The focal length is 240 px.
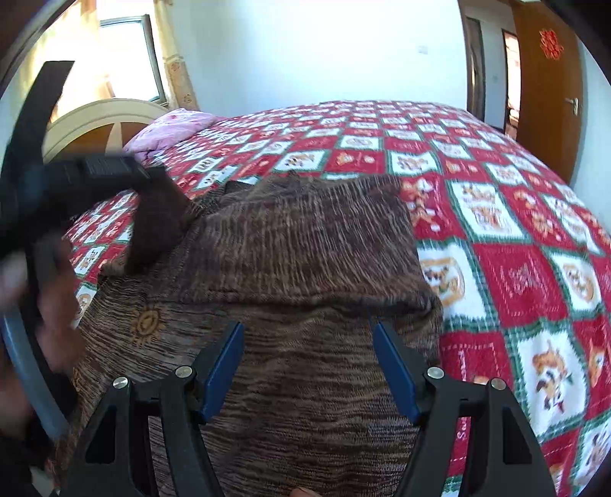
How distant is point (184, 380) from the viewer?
0.211ft

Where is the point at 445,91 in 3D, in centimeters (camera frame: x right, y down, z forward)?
(119.5, -149.6, 138.2)

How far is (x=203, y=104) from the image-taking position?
1.670 meters

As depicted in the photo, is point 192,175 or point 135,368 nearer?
point 135,368

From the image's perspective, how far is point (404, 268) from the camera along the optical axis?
16.7 centimetres

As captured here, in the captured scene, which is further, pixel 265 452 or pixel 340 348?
pixel 340 348

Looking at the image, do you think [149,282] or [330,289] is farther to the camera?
[149,282]

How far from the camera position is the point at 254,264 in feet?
0.636

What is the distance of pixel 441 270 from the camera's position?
0.172 m

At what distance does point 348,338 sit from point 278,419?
2.62 inches

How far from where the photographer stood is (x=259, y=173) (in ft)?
1.216

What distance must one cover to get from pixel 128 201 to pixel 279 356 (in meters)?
0.616

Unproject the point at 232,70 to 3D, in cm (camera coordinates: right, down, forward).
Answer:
(-69.5, -174.7, 150.7)

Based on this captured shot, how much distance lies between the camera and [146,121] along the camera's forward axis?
1.092 metres

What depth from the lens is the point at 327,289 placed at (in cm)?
16.2

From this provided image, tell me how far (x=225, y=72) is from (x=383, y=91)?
1.425 metres

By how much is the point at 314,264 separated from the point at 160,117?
1551 mm

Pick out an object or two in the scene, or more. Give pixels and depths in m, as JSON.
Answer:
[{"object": "sleeve", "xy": [157, 222], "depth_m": 0.214}, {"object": "brown knitted sweater", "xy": [290, 268], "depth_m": 0.187}]
